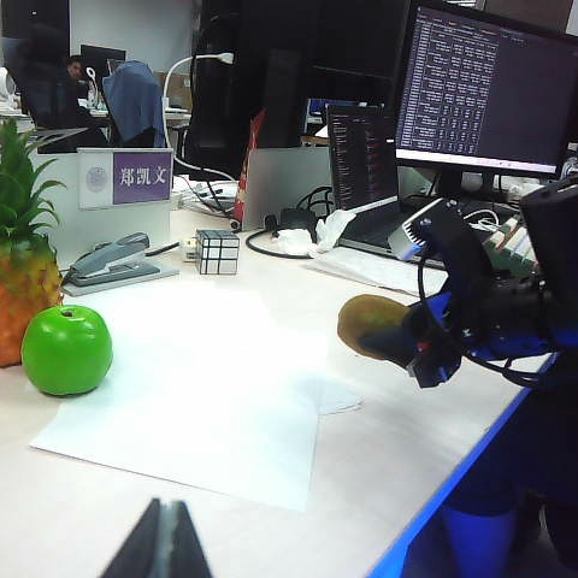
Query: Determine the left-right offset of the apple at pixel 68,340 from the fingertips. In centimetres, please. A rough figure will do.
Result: 12 centimetres left
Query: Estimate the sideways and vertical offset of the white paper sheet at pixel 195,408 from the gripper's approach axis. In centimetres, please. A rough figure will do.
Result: 2 centimetres left, then 24 centimetres down
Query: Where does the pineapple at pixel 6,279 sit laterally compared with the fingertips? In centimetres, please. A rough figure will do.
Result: 18 centimetres left
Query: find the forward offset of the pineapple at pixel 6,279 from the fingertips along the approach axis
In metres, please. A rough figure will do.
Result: 0.36 metres
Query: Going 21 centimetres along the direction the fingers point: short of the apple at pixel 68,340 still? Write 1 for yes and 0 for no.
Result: 1
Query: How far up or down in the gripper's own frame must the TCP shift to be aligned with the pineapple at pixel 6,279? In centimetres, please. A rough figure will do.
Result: 15 centimetres down
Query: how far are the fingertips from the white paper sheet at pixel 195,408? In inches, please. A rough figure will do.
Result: 15 inches
